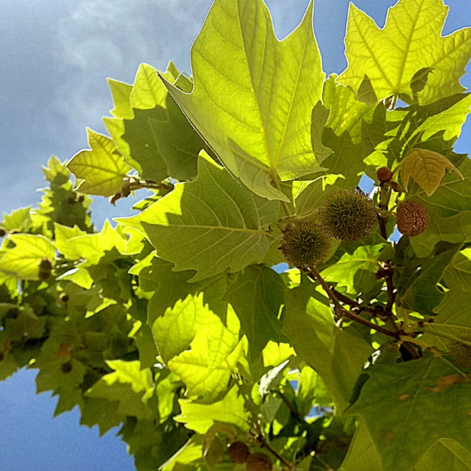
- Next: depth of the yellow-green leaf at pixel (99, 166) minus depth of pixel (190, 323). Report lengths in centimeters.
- Around 10.9 cm
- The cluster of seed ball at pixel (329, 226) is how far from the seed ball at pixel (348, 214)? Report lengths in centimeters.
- Around 1.2 cm
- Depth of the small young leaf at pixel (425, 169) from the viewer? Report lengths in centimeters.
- Around 40.9 cm
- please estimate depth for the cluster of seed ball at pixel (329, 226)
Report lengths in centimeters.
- Around 39.4 cm
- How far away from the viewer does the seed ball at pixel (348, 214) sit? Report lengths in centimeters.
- Around 39.0 cm
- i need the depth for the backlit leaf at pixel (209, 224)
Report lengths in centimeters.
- Around 40.7 cm
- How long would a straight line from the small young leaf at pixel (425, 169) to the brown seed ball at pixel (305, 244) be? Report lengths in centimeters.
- Around 8.4 cm
